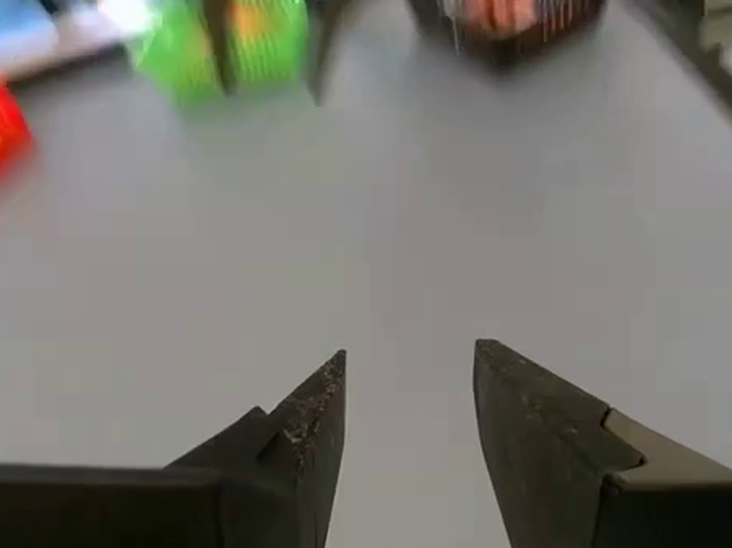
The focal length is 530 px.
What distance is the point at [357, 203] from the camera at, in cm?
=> Depth: 36.1 cm.
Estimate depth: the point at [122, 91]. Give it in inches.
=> The point at [122, 91] sits about 21.6 in away.
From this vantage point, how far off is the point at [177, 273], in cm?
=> It's about 36.2 cm away.
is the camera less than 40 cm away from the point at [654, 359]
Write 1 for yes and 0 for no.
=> 1
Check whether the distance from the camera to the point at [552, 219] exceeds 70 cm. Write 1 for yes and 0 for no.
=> 0
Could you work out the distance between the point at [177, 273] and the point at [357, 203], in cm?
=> The distance is about 13.5 cm.
